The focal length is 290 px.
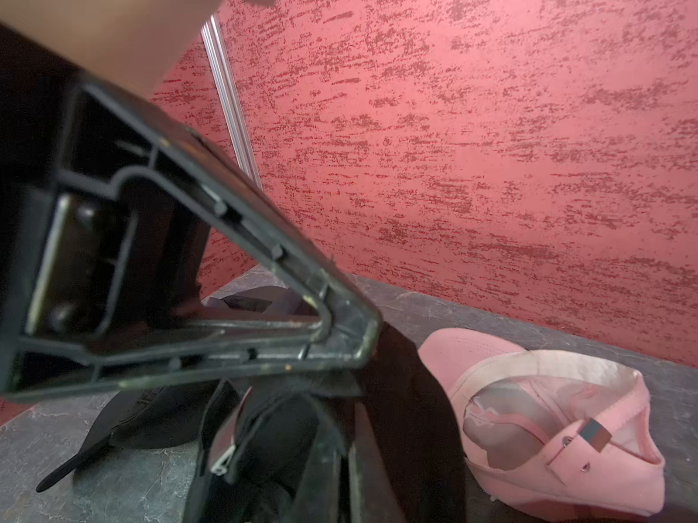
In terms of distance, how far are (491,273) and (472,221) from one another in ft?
0.31

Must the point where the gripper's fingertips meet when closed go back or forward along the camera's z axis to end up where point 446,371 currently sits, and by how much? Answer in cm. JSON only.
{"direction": "forward", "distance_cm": 33.2}

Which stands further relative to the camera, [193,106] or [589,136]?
[193,106]

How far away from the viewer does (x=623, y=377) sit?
320 millimetres

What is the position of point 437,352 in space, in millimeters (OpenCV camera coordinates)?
(134, 129, 451)

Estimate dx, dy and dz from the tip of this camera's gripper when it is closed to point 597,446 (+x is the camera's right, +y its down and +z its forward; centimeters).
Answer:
(21.2, 9.7, 15.8)

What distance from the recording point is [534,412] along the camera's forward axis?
365mm

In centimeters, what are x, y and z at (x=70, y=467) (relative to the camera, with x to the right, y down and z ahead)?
(-36.2, 25.0, 38.1)

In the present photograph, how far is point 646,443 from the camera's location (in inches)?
10.48

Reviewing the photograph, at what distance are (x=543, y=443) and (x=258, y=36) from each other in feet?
2.58

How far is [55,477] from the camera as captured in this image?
377 millimetres

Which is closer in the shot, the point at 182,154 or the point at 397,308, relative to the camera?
the point at 182,154

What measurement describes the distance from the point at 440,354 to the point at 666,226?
30.6cm

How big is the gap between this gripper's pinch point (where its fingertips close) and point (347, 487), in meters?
0.03

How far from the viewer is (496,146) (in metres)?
0.42

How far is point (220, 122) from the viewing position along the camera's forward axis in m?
0.73

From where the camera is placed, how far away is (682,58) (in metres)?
0.29

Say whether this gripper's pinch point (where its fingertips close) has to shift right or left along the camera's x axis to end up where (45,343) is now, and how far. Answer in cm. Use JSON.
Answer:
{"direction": "left", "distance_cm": 6.1}

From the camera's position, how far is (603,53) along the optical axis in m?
0.32

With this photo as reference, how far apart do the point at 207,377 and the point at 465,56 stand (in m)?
0.47

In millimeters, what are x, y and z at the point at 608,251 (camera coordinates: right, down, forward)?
(345, -13, 394)

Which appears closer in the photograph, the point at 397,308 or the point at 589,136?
the point at 589,136

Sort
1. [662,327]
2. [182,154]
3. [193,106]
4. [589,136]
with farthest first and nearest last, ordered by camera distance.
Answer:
[193,106]
[662,327]
[589,136]
[182,154]

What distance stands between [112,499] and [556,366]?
569 mm

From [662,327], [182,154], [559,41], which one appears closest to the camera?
[182,154]

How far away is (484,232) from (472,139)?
14.1 cm

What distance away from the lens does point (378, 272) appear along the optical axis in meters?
0.69
